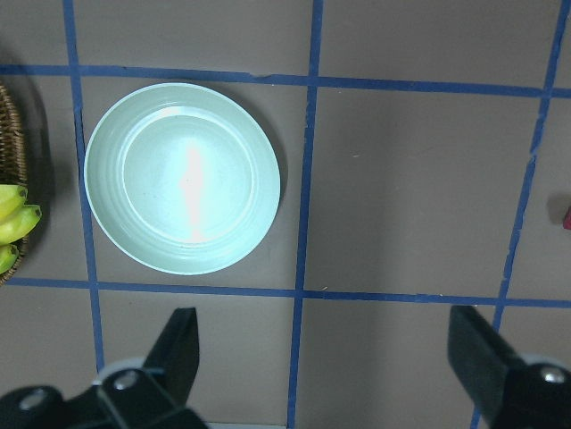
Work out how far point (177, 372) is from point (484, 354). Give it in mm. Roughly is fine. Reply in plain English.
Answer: They're about 87 mm apart.
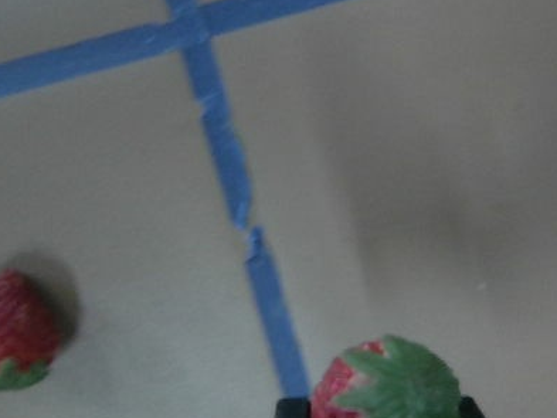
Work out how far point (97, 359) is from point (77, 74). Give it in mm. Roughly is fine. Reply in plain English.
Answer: They're about 91 mm apart.
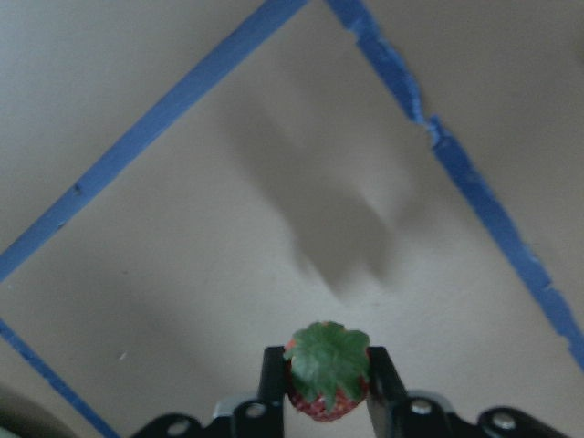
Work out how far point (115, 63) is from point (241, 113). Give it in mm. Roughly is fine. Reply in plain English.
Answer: They're about 54 mm apart.
